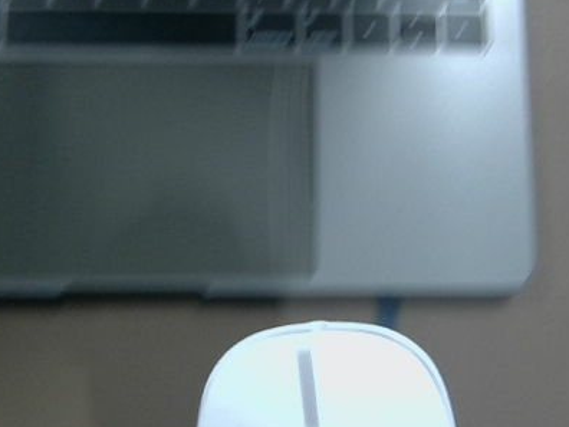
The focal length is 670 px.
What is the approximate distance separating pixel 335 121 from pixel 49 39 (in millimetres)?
116

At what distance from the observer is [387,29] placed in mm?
267

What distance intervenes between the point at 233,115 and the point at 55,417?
131 mm

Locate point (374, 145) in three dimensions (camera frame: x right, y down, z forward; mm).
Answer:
(35, -26, 261)

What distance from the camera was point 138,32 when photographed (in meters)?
0.261

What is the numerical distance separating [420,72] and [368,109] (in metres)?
0.026

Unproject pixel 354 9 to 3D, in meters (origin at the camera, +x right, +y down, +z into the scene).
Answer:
(0.028, -0.082, 0.266)

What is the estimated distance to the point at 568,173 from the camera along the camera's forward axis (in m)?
0.269

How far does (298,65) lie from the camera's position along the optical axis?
262 mm

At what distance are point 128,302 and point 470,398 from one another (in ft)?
0.439

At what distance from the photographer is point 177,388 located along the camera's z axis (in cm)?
25.1

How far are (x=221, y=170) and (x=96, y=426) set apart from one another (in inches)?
4.17

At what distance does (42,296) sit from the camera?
9.87 inches

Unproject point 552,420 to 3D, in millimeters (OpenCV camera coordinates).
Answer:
(102, 78, 256)

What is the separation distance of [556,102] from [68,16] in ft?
0.654

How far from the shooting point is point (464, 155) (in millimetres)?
263

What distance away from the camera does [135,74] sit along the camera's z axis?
10.20 inches

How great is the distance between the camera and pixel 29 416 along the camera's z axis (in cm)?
25.0
